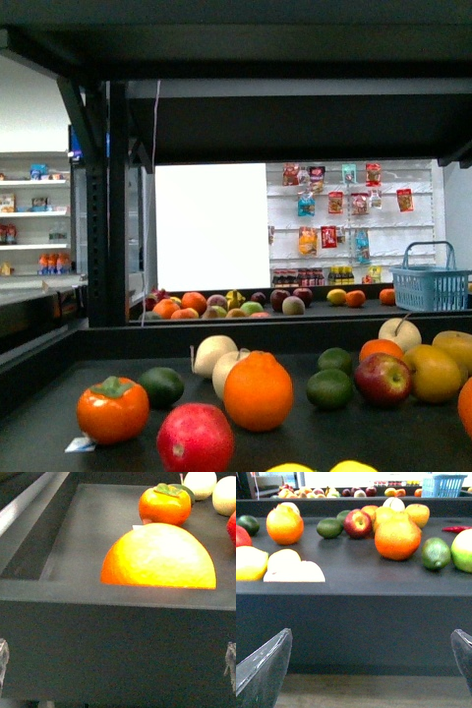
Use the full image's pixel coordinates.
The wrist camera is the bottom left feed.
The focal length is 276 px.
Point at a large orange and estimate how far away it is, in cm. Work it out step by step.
Position in the image: (158, 557)
Opposite edges: (107, 552), (211, 557)
Size in pixels = sqrt((211 - 107)**2 + (557 - 552)**2) = 104 px
Physical size ~ 8.0 cm
Distance from the camera = focal length * physical size / size in pixels = 276 * 8.0 / 104 = 21.2 cm
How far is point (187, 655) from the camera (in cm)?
17.3
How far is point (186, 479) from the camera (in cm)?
62.1
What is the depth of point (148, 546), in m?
0.202
